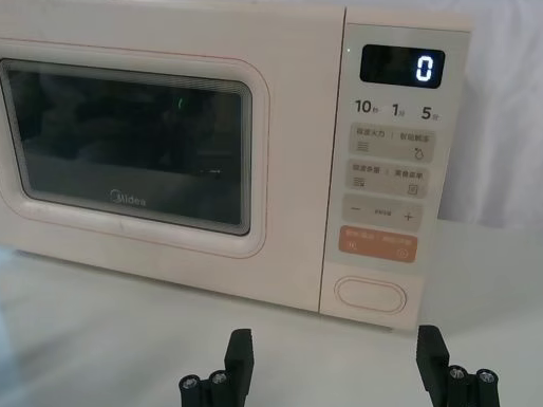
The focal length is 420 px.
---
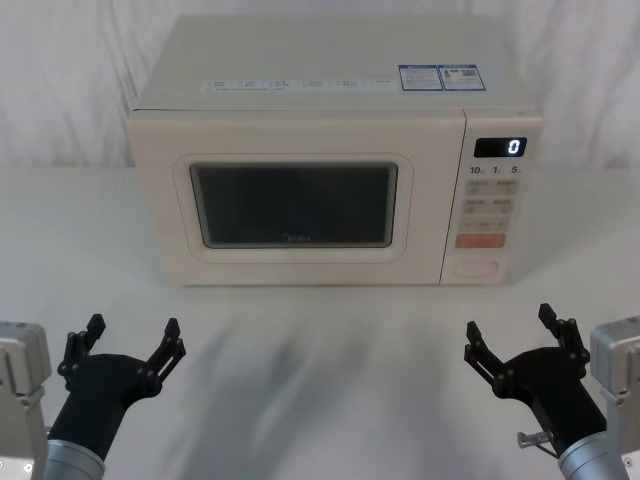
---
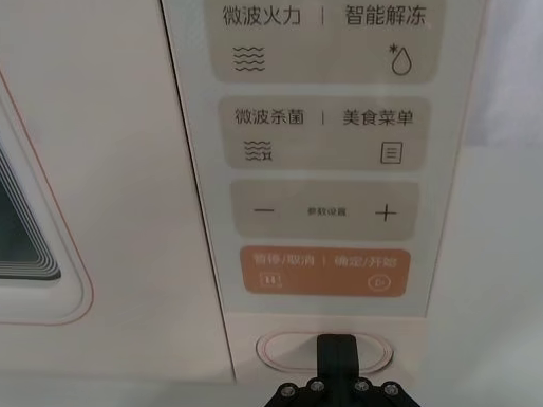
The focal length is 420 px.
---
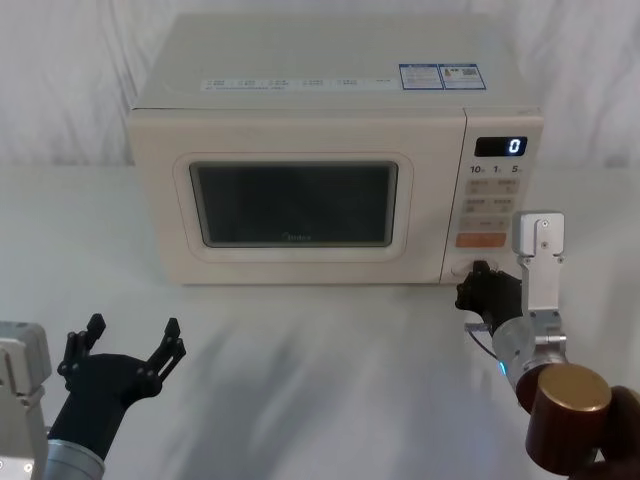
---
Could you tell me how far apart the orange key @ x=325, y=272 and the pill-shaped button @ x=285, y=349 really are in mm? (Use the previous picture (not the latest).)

The distance is about 48 mm.

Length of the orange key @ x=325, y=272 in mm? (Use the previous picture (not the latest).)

That's around 59 mm.

